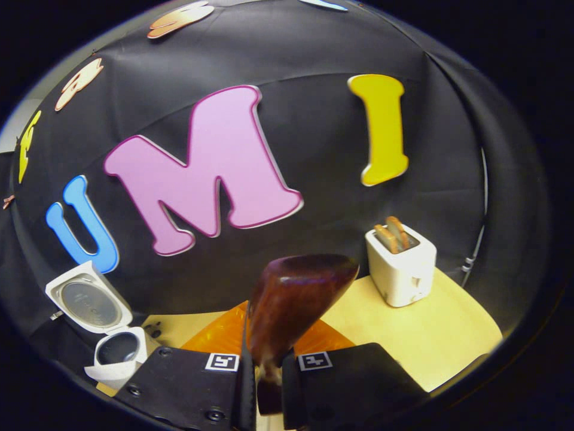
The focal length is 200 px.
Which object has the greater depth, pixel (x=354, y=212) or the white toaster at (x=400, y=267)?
pixel (x=354, y=212)
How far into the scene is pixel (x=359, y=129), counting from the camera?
0.348 meters
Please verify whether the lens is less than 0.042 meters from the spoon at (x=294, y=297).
no
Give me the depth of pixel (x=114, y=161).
0.258 meters
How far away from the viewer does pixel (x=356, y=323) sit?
0.391 meters
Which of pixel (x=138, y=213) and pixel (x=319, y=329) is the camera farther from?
pixel (x=138, y=213)
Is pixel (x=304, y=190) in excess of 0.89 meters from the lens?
no
